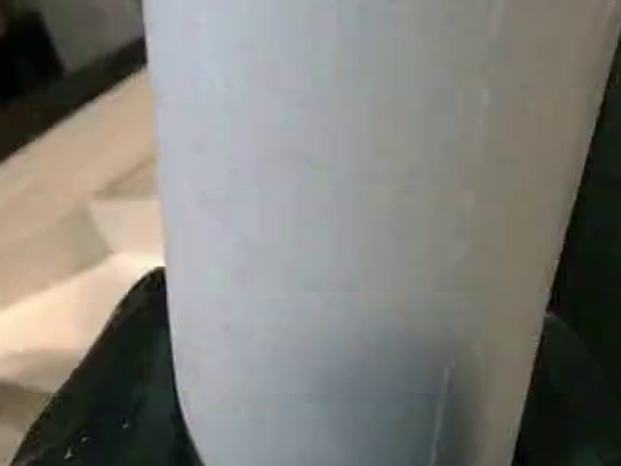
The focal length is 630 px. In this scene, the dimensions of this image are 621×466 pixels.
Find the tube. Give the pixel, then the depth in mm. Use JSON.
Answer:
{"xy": [376, 176], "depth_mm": 48}

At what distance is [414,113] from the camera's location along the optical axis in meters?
0.046

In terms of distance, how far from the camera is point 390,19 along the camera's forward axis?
44 mm

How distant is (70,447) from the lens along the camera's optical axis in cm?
6.0

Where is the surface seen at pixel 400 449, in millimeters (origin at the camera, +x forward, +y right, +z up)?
(60, 8, -21)

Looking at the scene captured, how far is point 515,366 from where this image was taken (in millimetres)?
62

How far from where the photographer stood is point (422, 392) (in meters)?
0.057

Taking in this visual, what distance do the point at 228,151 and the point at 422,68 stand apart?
17 mm

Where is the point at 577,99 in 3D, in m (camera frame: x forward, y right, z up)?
(0.052, 0.021, 0.011)

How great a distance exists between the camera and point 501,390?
0.204ft

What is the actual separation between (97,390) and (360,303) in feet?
0.109

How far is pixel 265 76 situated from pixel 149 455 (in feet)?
0.135

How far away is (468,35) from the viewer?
45 millimetres

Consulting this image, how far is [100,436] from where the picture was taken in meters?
0.062
